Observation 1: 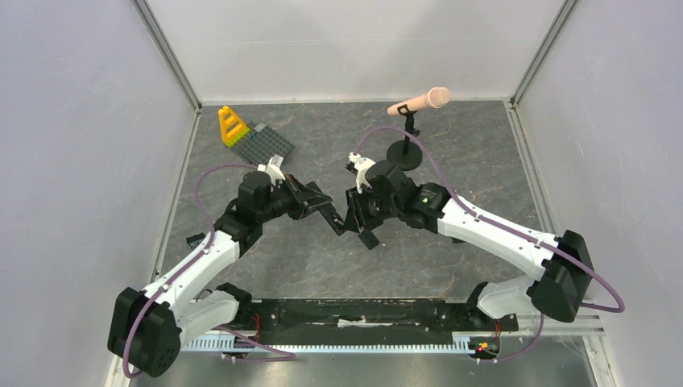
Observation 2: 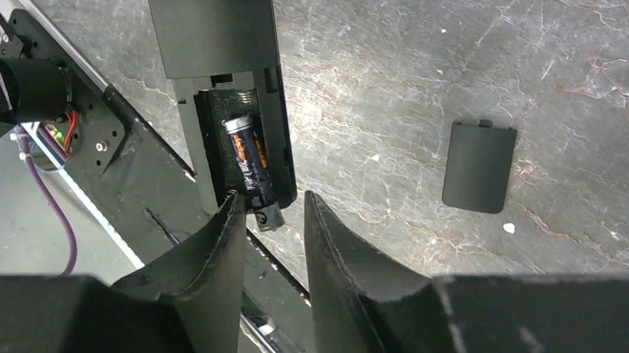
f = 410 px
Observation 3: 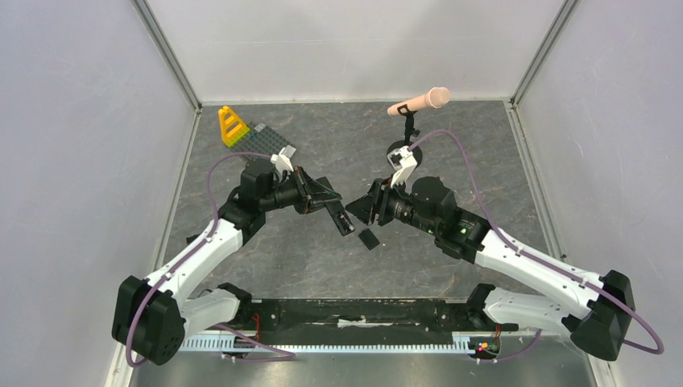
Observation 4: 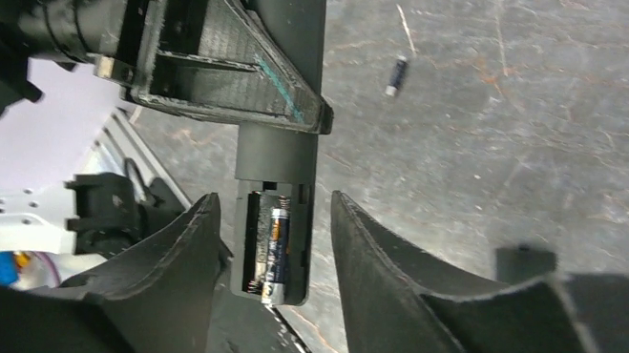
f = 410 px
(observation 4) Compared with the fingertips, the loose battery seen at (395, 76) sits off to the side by 4.7 inches to the right.
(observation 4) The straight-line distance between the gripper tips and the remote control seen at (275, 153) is 1.7 inches.
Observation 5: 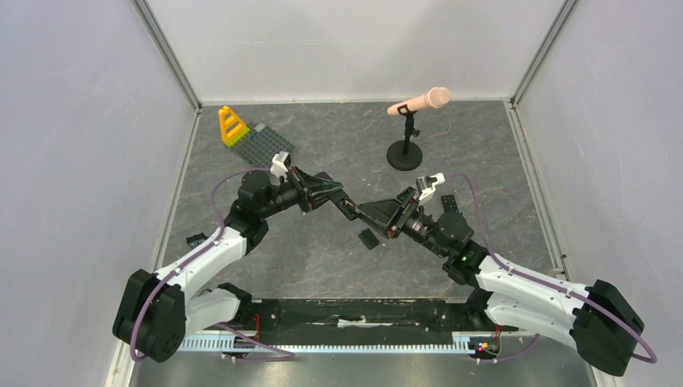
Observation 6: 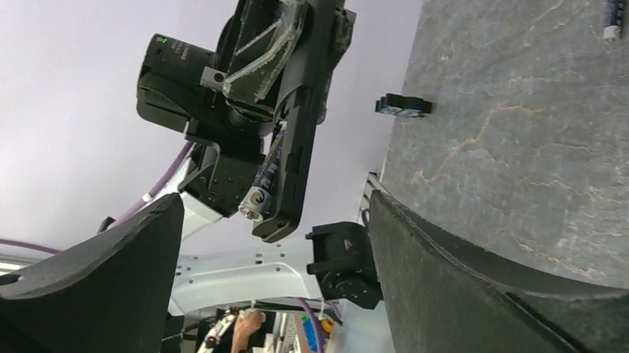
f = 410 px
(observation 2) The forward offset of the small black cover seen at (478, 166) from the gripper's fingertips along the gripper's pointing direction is 3.2 inches.
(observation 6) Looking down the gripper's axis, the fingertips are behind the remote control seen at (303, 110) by 1.3 inches.
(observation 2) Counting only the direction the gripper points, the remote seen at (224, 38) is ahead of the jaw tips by 1.0 inches.
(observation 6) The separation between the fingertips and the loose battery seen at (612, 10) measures 12.5 inches.
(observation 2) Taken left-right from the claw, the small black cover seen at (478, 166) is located 5.2 inches to the right.
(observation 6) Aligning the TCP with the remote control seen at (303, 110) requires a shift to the right.
